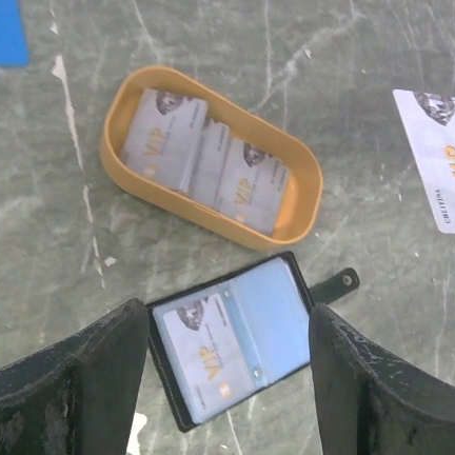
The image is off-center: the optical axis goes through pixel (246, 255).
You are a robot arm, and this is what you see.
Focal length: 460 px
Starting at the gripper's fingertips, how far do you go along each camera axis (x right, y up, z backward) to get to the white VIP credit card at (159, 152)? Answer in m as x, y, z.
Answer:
-0.064, 0.101, -0.218
